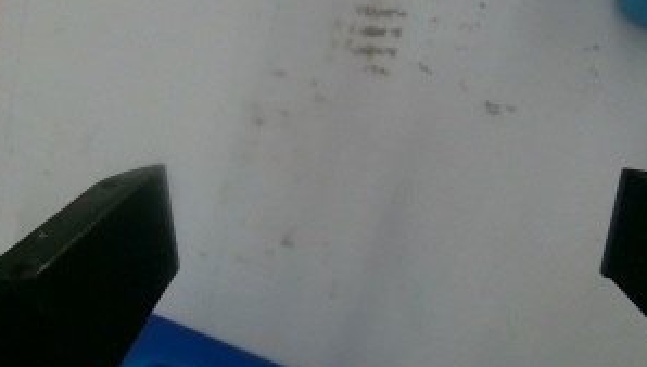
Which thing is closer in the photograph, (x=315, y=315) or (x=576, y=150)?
(x=576, y=150)

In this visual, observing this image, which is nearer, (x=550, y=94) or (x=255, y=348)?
(x=550, y=94)

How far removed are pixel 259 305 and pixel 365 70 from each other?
159 millimetres

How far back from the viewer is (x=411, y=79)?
0.26 meters

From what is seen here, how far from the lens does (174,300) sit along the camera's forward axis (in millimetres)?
317

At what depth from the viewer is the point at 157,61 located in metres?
0.30

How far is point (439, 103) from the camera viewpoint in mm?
262

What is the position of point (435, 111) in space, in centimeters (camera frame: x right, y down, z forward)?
(6.3, -4.0, 26.3)

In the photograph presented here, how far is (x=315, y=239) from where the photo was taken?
288 millimetres

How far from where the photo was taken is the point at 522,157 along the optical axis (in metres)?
0.25

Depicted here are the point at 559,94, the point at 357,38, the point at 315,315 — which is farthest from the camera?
the point at 315,315

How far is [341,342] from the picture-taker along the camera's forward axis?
29.1 cm

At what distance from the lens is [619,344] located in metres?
0.25

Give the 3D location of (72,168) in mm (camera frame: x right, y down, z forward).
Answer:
(-171, -11, 327)

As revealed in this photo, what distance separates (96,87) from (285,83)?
0.13 m

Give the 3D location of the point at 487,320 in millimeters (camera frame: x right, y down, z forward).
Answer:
(94, 78, 268)

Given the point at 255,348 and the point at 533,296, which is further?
the point at 255,348

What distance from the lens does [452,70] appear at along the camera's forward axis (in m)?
0.26

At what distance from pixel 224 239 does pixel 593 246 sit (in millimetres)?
216

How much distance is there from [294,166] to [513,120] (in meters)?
0.13

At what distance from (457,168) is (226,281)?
6.30 inches

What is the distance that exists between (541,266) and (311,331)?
141 millimetres

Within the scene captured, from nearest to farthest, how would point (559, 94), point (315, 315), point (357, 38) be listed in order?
point (559, 94), point (357, 38), point (315, 315)
